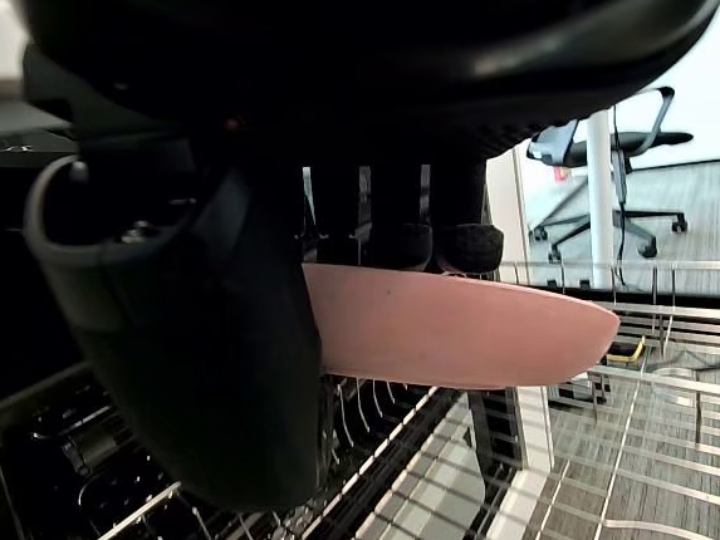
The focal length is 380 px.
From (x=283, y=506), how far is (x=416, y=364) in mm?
41

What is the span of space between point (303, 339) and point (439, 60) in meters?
0.050

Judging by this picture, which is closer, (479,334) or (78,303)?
(78,303)

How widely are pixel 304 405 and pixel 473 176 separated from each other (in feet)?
0.240

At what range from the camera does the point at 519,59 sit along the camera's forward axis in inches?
1.85

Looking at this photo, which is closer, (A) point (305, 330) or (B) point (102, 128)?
(B) point (102, 128)

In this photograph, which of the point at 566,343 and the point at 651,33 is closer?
the point at 651,33

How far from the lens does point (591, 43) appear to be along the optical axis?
0.144 feet

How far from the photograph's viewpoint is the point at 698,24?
0.046m

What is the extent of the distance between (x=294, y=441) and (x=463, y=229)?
0.071m

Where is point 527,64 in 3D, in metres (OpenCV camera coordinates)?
(0.021, -0.026, 0.047)

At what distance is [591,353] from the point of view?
10.2 centimetres

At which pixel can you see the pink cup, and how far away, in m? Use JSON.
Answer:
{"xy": [468, 328], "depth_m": 0.092}

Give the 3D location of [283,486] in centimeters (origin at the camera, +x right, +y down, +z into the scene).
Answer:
(-1.5, 4.2, 7.3)

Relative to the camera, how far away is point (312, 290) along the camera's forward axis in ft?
0.280

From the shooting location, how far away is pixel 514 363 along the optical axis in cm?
9.6

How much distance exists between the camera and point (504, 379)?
0.097 metres

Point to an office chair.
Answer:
(646, 142)

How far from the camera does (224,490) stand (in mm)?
69
